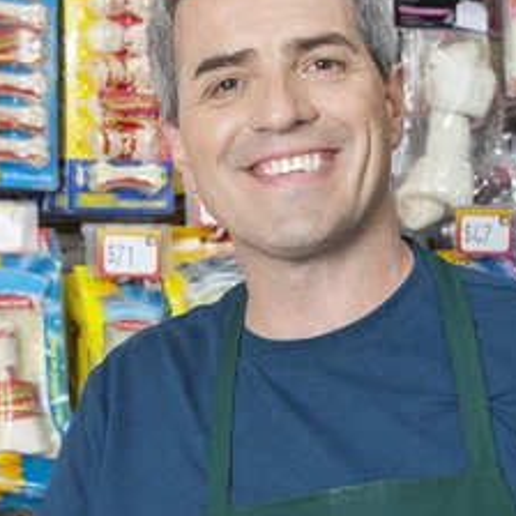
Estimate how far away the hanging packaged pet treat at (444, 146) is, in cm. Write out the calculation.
Edge pixels: (468, 35), (429, 228)
True size ≈ 31.2 cm
Size in the image = √((468 - 429)² + (228 - 35)²) = 197 px
Focal length ≈ 1990 px
Distance = focal length × true size / size in the image = 1990 × 31.2 / 197 = 315.2 cm
